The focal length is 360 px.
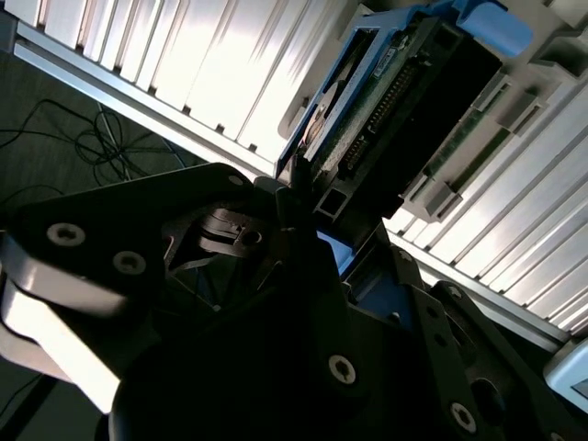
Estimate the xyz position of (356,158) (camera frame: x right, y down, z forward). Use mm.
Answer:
(21, -21, 124)

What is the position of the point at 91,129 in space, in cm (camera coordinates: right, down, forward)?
(-69.9, -31.2, 125.1)

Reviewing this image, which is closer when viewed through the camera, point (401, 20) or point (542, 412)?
point (542, 412)

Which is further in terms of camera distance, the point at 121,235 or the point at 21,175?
the point at 21,175

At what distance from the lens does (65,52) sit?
1.183 ft

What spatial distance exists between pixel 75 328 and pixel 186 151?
127.0 cm

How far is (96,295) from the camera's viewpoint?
6.5 cm

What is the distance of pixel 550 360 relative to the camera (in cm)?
48.9

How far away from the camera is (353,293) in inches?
5.02

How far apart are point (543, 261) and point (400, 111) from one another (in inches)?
16.54

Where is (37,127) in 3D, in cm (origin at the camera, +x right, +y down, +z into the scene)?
(-89.6, -32.1, 126.0)

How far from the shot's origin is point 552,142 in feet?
1.197

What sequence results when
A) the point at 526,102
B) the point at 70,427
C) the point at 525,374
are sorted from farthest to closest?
the point at 70,427, the point at 526,102, the point at 525,374

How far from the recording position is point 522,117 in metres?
0.328

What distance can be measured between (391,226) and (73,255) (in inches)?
15.43

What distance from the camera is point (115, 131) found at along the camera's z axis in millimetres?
1251

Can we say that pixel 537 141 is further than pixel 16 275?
Yes

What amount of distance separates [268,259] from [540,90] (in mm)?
353

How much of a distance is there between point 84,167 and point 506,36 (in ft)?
4.841

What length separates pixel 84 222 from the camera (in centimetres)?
7.5

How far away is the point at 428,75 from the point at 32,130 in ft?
5.008

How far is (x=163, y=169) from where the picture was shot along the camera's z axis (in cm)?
130.6

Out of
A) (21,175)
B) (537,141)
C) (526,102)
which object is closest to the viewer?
(526,102)
